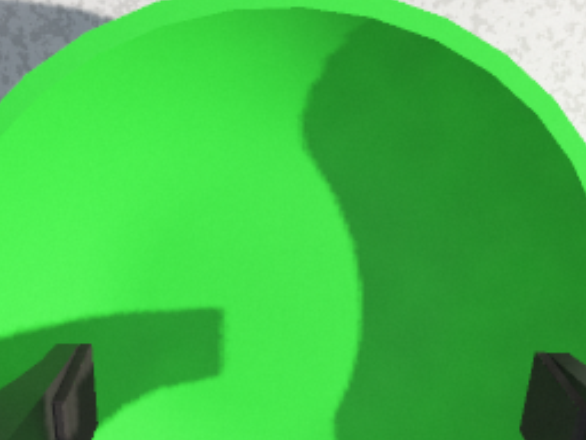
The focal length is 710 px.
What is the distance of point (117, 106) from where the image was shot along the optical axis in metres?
0.109

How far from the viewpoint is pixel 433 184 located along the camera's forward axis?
12.5 centimetres

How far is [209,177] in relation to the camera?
0.410ft

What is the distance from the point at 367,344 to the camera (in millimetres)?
139

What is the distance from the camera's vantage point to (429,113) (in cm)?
11.5

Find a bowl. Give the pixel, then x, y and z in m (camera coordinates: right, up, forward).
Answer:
(278,253), at (-0.003, -0.006, 0.131)

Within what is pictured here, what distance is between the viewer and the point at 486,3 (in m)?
0.124

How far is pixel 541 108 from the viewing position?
10.3 cm
